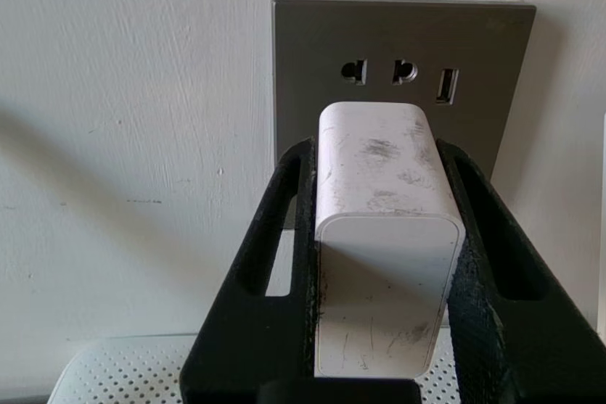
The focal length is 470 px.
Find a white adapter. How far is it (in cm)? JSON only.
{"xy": [390, 232], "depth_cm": 9.3}
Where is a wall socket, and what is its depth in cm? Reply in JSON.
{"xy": [429, 54], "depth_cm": 15.5}
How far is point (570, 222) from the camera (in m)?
0.210
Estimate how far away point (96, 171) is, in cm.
17.4
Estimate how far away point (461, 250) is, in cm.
9.6
